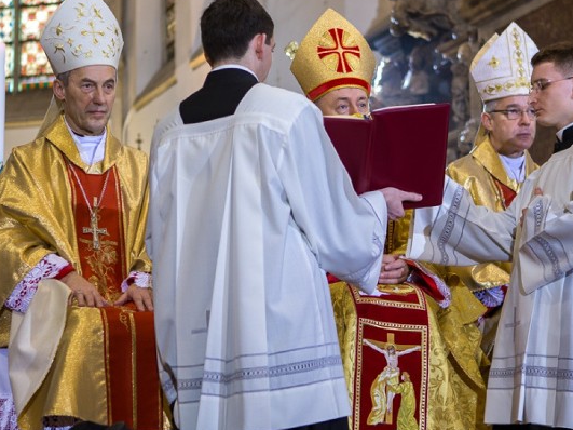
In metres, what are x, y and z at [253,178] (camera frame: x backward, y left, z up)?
(-3.79, 0.10, 0.11)

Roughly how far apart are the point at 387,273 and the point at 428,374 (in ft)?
1.28

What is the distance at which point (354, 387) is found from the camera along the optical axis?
14.8 feet

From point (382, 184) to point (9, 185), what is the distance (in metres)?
1.39

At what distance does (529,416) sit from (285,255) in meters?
1.08

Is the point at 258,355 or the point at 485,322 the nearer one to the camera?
the point at 258,355

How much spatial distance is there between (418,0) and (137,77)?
29.7ft

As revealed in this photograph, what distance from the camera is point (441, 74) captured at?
10.00m

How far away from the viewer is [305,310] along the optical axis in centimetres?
376

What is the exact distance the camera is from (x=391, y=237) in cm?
499

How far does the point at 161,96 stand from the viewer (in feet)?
56.8

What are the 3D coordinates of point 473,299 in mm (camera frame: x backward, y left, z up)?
(-5077, -733, -333)

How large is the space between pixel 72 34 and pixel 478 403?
6.76 feet

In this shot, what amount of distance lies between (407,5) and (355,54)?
4.86m

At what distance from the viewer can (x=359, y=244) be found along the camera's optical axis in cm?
383

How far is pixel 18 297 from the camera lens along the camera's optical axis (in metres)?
4.44

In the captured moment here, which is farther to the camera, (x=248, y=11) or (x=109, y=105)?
(x=109, y=105)

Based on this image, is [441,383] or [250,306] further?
[441,383]

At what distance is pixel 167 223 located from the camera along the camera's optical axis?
4.01 metres

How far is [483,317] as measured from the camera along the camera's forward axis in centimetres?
526

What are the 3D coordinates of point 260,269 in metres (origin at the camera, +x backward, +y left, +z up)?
(-3.72, 0.07, -0.16)
